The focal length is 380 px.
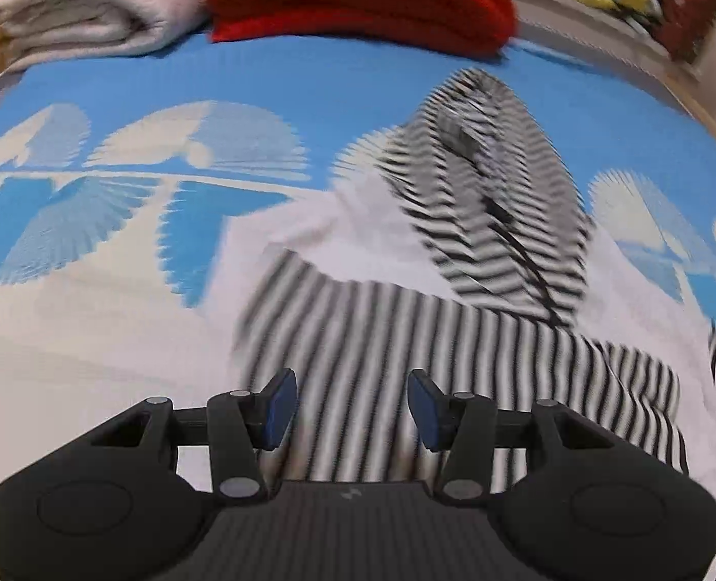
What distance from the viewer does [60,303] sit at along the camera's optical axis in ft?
0.796

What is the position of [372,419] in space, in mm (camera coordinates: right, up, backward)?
(9, -79, -225)

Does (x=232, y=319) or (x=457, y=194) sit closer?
(x=232, y=319)

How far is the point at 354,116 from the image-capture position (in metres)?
0.418

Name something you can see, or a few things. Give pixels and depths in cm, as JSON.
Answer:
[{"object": "cream folded blanket", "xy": [94, 5], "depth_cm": 42.9}, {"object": "black-and-white striped hoodie", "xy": [447, 311], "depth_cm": 27.3}]

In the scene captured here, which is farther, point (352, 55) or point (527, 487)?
point (352, 55)

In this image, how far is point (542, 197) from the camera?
13.63 inches

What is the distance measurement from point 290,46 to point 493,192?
0.440 m

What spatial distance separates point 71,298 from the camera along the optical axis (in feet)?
0.807

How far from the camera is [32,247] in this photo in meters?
0.268

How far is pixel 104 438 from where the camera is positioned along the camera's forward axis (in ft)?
0.229

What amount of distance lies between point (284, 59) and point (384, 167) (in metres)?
0.310

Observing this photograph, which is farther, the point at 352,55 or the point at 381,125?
the point at 352,55

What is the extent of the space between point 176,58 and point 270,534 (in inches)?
27.26

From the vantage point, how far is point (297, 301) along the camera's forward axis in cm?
25.6

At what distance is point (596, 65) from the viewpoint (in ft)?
2.427

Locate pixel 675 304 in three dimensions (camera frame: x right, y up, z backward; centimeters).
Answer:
(34.7, -1.7, -30.7)

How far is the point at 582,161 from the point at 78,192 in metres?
0.615
